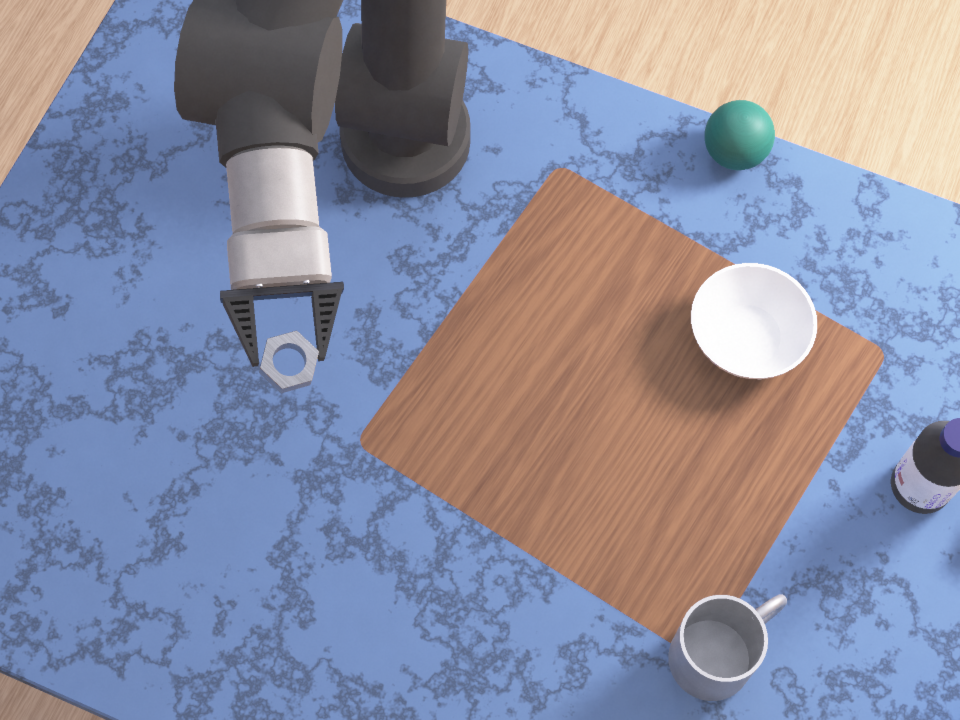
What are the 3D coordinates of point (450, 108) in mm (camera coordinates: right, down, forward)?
(-26, -223, 1453)

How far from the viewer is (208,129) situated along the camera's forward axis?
159.4 centimetres

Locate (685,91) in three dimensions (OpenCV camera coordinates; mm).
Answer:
(300, -392, 2392)

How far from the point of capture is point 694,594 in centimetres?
142.0

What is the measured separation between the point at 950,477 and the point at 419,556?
17.96 inches

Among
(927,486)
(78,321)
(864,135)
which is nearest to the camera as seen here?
(927,486)

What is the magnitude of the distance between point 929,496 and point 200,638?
638 mm

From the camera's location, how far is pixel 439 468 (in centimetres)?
146.2

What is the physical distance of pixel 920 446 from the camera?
1.377 meters

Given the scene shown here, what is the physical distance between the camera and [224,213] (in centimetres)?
155.9

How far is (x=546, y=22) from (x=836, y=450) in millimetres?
1147

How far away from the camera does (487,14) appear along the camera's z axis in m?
2.440

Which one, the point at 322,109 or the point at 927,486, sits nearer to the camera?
the point at 322,109

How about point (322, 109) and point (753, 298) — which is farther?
point (753, 298)

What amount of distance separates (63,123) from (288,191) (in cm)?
50.3

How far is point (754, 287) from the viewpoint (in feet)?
4.980

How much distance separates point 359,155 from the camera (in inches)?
60.83
